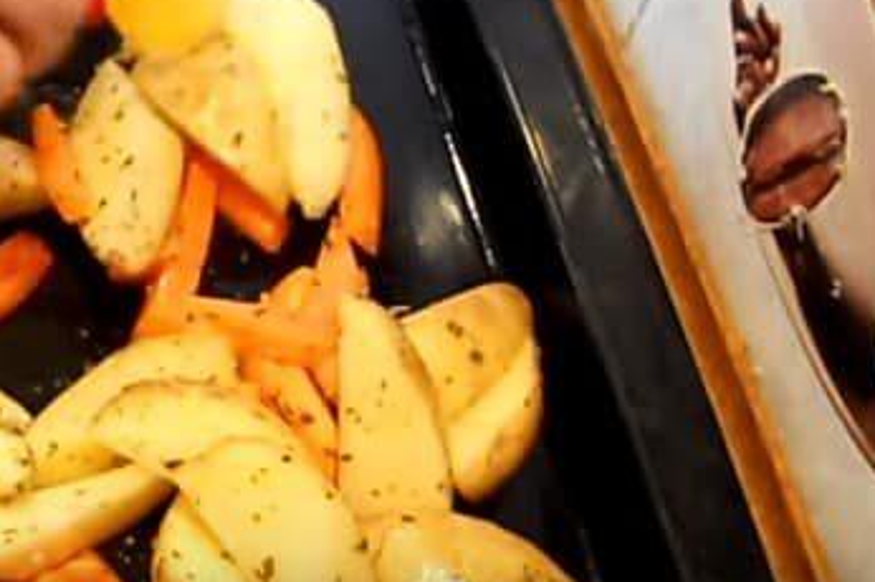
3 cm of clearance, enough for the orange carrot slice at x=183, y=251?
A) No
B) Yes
B
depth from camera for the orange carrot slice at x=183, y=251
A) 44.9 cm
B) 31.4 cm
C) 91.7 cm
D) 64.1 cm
C
